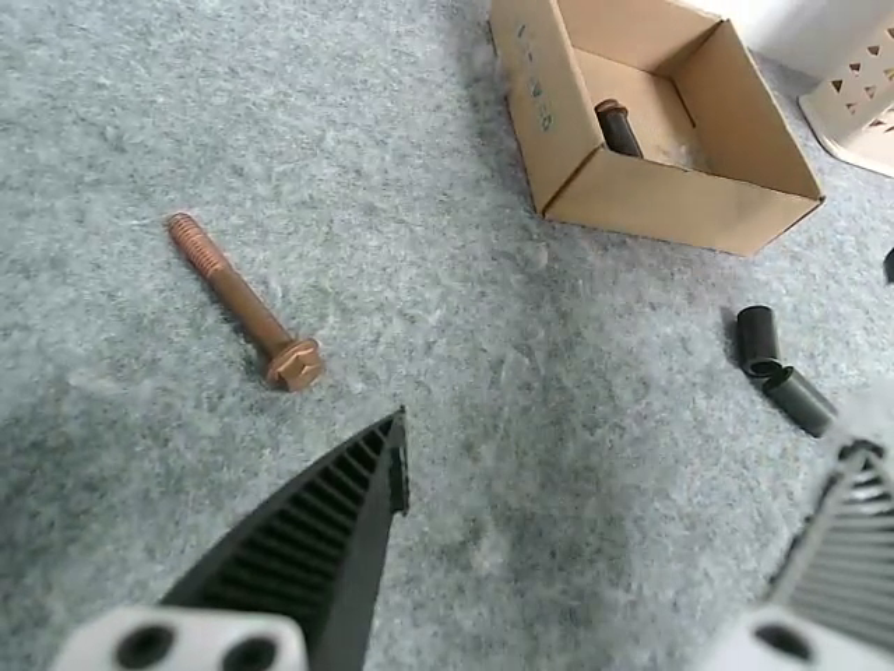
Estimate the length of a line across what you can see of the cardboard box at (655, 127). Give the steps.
True size ~ 15.9 cm
Edge pixels: (513, 127), (788, 127)
Size in pixels = 788 - 513 = 275 px
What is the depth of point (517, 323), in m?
0.268
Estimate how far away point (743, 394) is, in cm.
30.7
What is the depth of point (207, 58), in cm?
26.9
